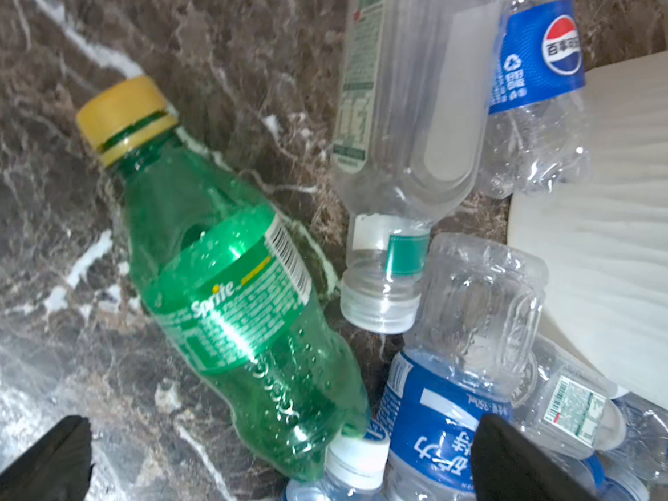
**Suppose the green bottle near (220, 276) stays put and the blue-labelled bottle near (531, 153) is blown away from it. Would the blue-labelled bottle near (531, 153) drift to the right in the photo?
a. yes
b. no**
a. yes

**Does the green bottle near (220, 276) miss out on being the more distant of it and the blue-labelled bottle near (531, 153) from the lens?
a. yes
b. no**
a. yes

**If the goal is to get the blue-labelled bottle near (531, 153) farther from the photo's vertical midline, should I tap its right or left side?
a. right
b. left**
b. left

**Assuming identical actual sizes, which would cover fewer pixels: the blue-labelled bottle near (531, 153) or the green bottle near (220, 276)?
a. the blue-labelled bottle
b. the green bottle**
a. the blue-labelled bottle

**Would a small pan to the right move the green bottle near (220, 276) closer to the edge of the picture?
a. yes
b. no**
a. yes

